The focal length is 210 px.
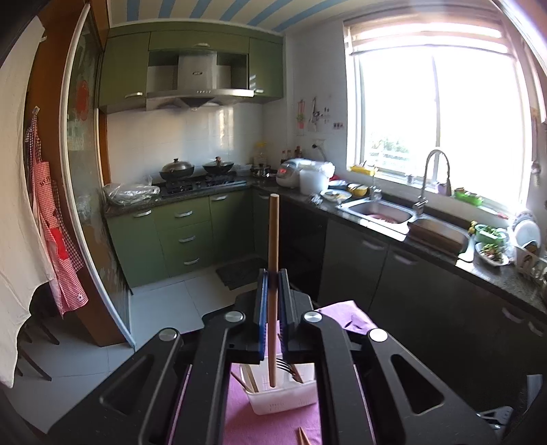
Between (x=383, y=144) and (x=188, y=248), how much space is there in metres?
1.82

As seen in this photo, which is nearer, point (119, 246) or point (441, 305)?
point (441, 305)

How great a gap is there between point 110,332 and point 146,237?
0.81 metres

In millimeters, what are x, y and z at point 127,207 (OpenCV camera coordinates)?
(-1096, -127, 1333)

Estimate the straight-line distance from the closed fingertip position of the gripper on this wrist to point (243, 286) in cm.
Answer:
171.0

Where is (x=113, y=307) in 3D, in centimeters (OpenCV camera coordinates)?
(-95.8, 50.6, 93.7)

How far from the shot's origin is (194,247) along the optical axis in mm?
1741

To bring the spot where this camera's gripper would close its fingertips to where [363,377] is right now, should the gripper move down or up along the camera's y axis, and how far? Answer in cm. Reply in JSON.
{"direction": "down", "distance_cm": 2.2}

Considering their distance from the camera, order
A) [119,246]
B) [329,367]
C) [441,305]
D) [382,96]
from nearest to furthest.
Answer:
1. [329,367]
2. [441,305]
3. [382,96]
4. [119,246]

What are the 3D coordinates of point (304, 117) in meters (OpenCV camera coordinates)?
(0.319, -1.029, 1.827)

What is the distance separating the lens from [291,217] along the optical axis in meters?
1.46

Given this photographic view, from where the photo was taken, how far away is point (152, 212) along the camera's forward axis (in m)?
1.45

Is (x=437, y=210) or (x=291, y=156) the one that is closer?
(x=437, y=210)

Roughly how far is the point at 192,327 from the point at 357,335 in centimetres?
153.8

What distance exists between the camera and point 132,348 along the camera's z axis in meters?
1.03

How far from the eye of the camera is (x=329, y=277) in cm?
126.3

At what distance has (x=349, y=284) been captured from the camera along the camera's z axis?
111.7 centimetres

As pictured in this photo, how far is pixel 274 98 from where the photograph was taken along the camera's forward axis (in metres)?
1.90

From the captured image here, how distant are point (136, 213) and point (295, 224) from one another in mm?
1200

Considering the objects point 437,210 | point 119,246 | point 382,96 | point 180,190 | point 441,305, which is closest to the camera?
point 441,305

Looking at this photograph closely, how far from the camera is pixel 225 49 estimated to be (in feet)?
4.56

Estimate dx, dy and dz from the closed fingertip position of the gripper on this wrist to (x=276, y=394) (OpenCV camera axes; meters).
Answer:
(0.008, 0.213, 0.102)

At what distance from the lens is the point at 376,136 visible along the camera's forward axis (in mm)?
1428

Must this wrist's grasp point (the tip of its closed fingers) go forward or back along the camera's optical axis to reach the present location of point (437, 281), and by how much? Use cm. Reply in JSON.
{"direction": "forward", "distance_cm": 51.7}

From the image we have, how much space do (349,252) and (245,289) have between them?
0.98 m

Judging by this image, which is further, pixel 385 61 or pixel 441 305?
pixel 385 61

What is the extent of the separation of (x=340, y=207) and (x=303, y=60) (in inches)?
62.81
